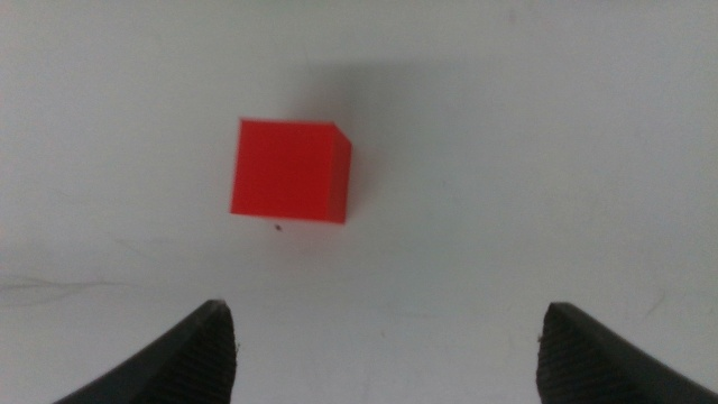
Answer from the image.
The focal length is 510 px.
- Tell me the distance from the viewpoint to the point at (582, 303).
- ~278 millimetres.
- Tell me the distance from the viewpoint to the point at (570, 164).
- ~282 millimetres.
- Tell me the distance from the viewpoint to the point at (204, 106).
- ~313 millimetres.
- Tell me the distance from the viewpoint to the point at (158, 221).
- ~313 millimetres.
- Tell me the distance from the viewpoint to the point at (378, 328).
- ~292 millimetres.
